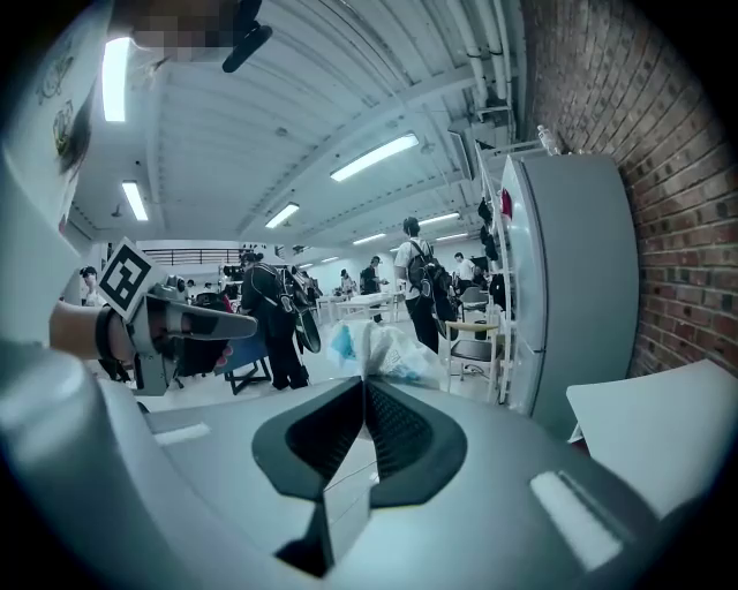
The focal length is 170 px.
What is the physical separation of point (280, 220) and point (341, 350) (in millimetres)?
3835

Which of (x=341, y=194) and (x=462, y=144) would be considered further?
(x=341, y=194)

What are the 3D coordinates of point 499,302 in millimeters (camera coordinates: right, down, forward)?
(924, 66, 1066)

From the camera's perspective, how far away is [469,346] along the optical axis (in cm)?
133.5

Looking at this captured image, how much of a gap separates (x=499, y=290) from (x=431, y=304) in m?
0.708

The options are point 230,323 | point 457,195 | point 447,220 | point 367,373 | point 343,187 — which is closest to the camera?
point 367,373

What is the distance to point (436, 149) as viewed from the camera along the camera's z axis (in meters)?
2.031

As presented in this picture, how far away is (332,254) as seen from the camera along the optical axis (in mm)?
4070

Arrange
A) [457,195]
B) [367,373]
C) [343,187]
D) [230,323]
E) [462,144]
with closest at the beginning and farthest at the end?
[367,373], [230,323], [462,144], [343,187], [457,195]

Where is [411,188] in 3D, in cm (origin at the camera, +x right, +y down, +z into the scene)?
(84.4, -208.7, 313.3)

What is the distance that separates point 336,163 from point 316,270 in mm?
2524

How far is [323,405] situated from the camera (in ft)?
0.240

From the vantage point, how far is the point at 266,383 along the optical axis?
170.4 centimetres

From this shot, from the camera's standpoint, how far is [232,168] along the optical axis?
69.42 inches

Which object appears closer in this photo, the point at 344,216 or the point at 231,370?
the point at 231,370

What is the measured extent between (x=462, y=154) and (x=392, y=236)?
252.2 centimetres

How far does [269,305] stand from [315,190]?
8.334ft

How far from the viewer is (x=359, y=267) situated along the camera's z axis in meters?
4.029

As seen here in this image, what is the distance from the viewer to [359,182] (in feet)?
9.284

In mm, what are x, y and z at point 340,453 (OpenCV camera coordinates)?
(-16, 91, 78)

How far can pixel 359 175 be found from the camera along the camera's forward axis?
2.612 metres

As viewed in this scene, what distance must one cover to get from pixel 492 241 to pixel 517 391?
139.6 centimetres

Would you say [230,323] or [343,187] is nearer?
[230,323]
